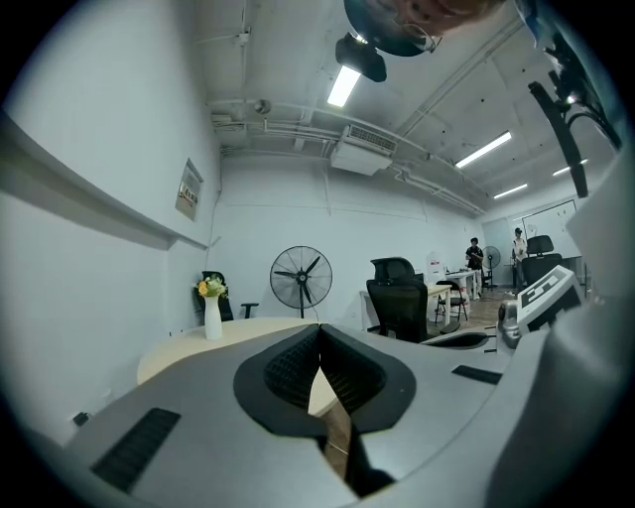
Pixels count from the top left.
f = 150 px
Can you tell how far point (368, 179) is from the camera?
A) 2.9 m B) 2.0 m
Answer: A
How far into the scene is the table at (247, 331), counting from the camera?
A) 2.0 m B) 0.8 m C) 1.3 m
Answer: B
Determine whether point (298, 169) or point (186, 185) is closer to the camera.
A) point (186, 185) B) point (298, 169)
Answer: A
quick q: point (376, 163) under 1 m from the cam?
A) Yes B) No
Answer: B
Estimate the real-world distance between point (186, 185) and the table at (247, 331).
A) 2.5 m B) 1.0 m C) 1.6 m D) 0.6 m
Answer: C
What's the z-distance of point (328, 200) from the camera?
A) 3.7 m B) 1.3 m C) 2.6 m D) 1.8 m
Answer: C
Quick one: depth of point (311, 124)?
A) 1.9 m B) 2.9 m
Answer: A
